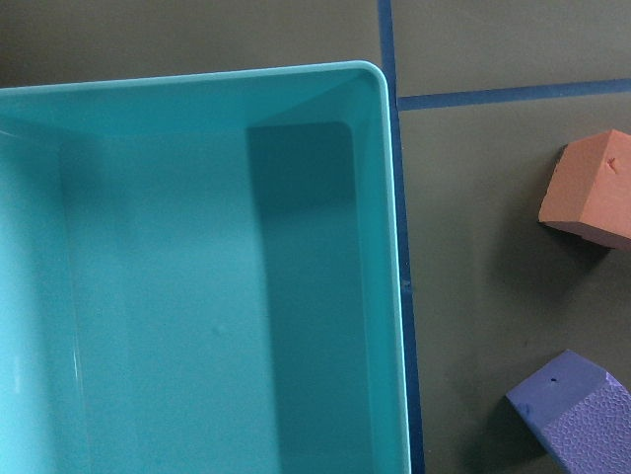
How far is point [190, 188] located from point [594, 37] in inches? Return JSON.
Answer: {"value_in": 12.6}
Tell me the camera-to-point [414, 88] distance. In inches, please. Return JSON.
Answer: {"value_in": 13.4}
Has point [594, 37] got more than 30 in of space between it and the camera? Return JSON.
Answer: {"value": false}
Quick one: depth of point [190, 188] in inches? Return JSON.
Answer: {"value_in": 13.5}
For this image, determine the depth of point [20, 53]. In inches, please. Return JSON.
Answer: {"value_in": 13.3}
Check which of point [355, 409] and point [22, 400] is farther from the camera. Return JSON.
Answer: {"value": "point [355, 409]"}
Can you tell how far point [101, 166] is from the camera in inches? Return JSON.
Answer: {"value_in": 13.4}
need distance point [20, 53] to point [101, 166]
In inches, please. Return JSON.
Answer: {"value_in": 4.0}
